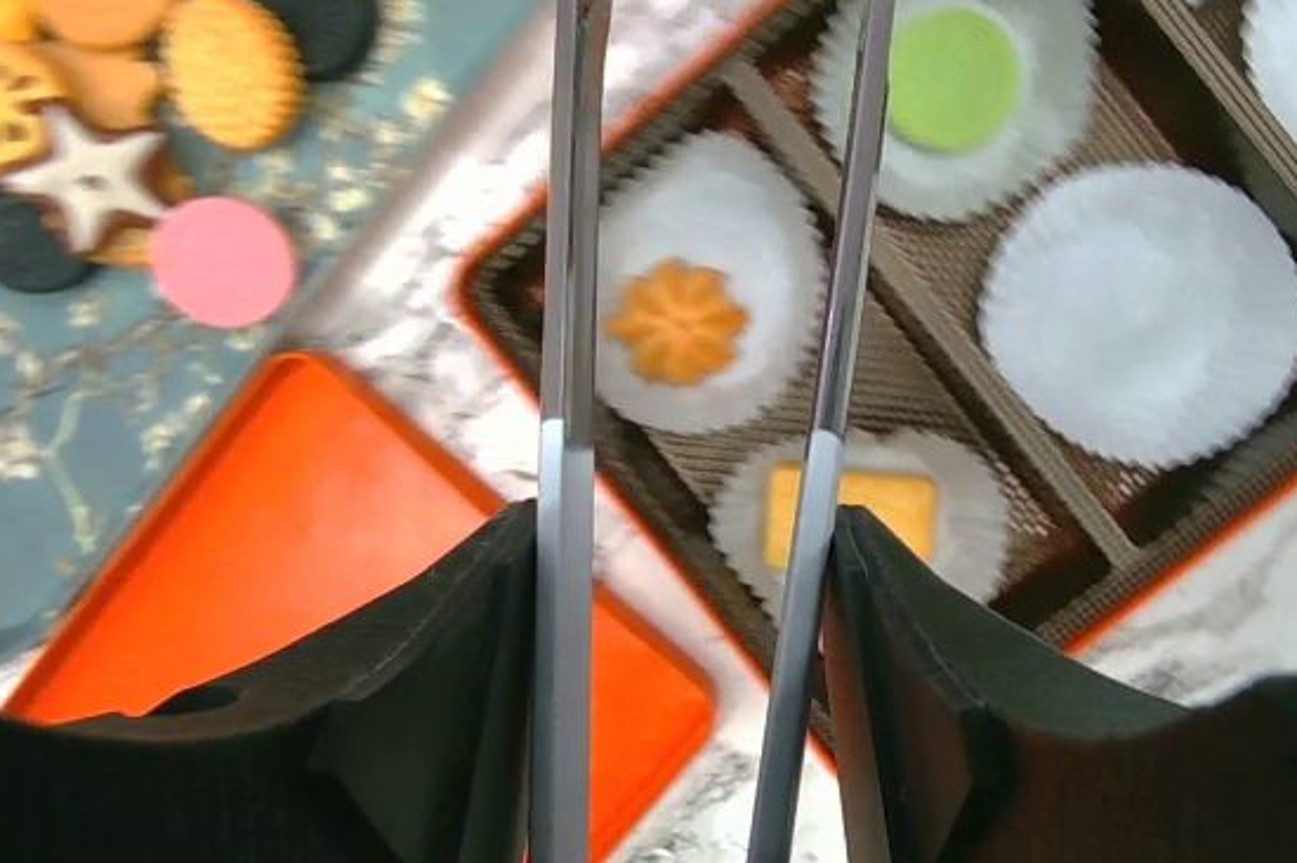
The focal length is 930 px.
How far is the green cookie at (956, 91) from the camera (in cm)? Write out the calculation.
Physical span ≈ 4.5 cm
Endpoints: (956, 8), (956, 152)
Apparent span = 152 − 8 = 144 px
Depth = focal length × physical span / apparent span = 930 × 4.5 / 144 = 29.1 cm
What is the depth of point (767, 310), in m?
0.309
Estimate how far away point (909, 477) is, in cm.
30.6
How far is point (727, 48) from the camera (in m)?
0.261
